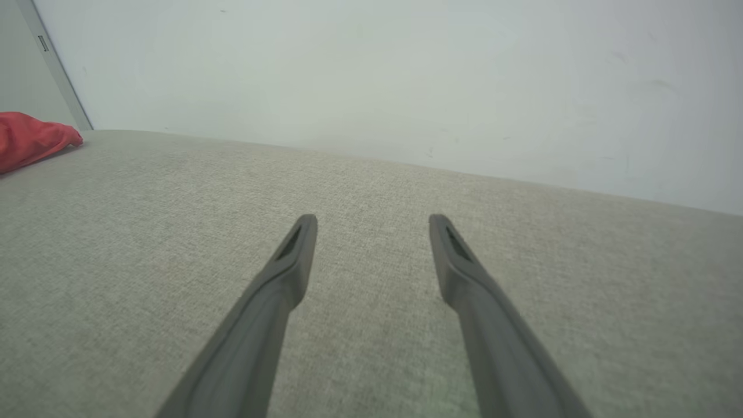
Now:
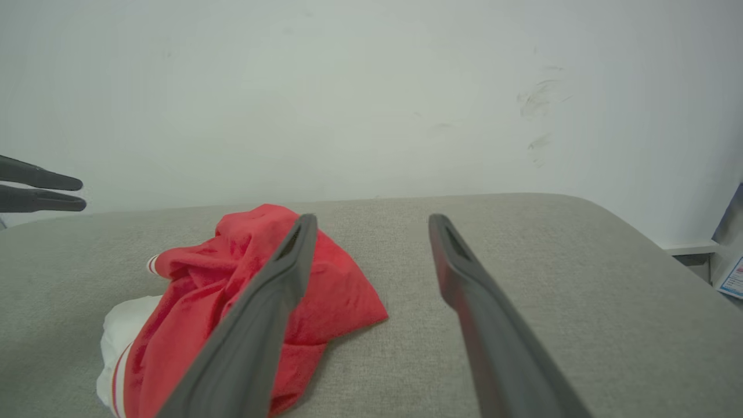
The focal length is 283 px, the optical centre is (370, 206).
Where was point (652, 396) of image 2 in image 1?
out of view
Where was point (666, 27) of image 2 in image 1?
out of view
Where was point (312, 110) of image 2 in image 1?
[449, 30]
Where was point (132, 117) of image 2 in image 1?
[218, 23]
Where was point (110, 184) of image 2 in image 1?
[189, 105]
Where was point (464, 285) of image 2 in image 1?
on the gripper
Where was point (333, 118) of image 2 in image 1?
[478, 46]
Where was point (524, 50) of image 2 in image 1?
out of view
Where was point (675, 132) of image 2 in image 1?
out of view
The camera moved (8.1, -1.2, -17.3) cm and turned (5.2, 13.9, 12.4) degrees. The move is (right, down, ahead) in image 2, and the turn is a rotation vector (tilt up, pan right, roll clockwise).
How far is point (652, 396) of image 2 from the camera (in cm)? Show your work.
Same point in image 1: out of view, so can't triangulate
Depth ≈ 17.2 cm
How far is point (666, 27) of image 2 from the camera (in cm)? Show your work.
Same point in image 1: out of view, so can't triangulate
Depth ≈ 48.5 cm
